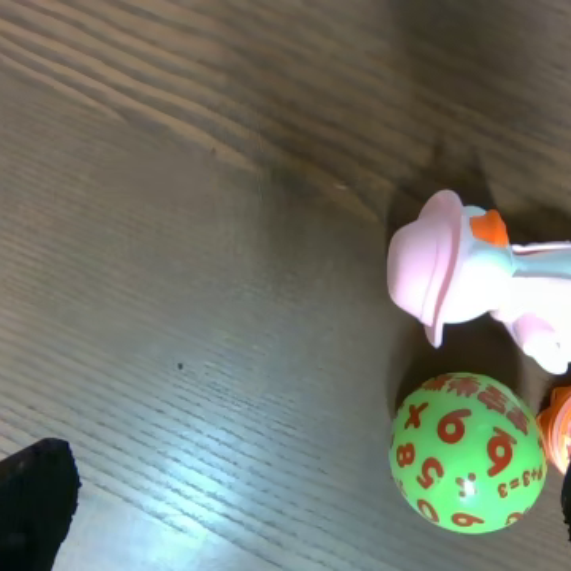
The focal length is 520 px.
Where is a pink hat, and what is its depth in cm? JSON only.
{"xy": [425, 260], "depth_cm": 21.7}
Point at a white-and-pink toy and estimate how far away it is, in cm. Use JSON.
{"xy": [549, 287], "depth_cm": 21.6}
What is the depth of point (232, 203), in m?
0.260
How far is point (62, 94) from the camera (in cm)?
25.9
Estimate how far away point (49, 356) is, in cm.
25.8
